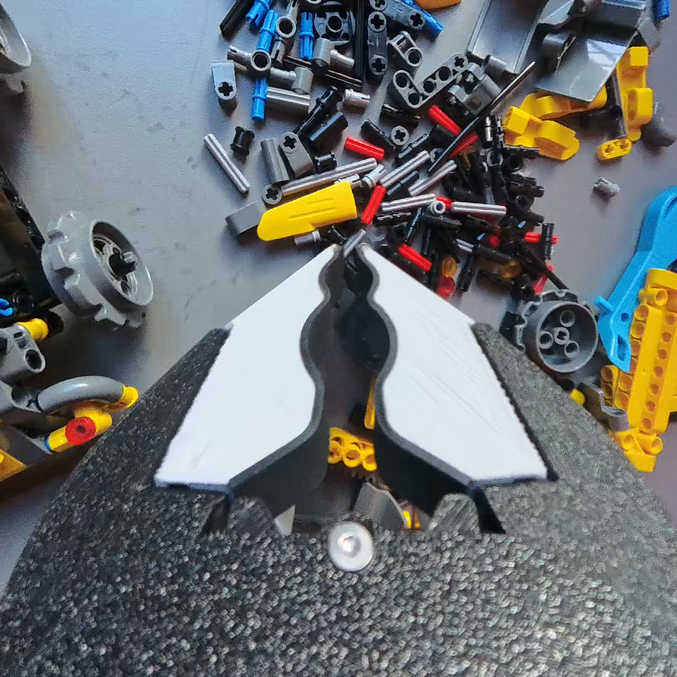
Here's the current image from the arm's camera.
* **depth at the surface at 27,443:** 5 inches.
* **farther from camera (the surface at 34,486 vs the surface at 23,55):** The surface at 34,486.
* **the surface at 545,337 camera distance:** 7 inches.
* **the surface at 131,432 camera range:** 3 inches.
